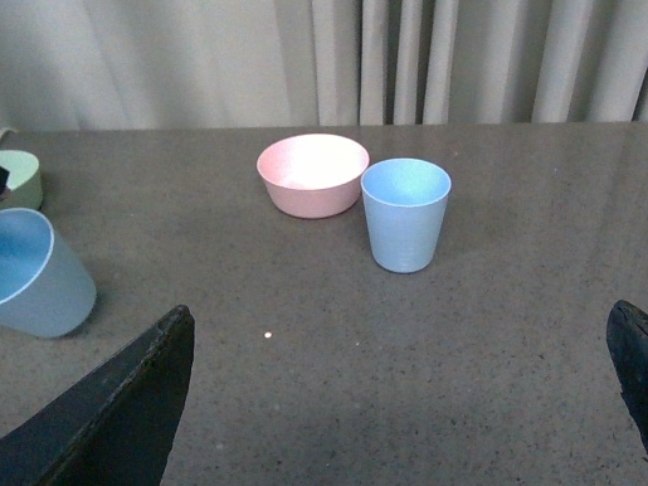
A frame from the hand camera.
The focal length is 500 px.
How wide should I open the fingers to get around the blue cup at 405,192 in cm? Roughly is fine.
around 7 centimetres

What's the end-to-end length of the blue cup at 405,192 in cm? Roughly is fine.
around 10 centimetres

